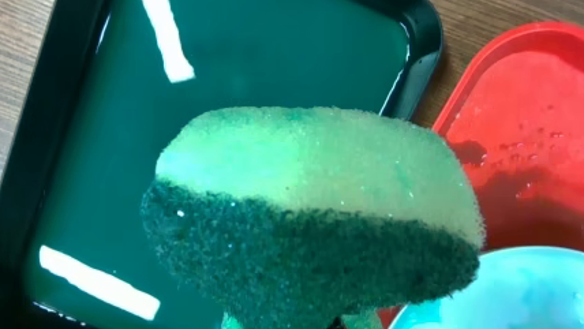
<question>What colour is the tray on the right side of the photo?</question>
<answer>Red</answer>
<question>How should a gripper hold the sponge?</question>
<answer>Grip it gently by its sides, since it is soft and squashes easily.</answer>
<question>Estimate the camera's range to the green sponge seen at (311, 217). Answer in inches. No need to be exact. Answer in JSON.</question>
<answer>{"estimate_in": 2}</answer>
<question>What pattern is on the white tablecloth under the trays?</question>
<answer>There's no white tablecloth; the surface is brown and wood-grained.</answer>
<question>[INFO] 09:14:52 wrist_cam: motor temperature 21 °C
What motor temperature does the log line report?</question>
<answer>21 °C</answer>
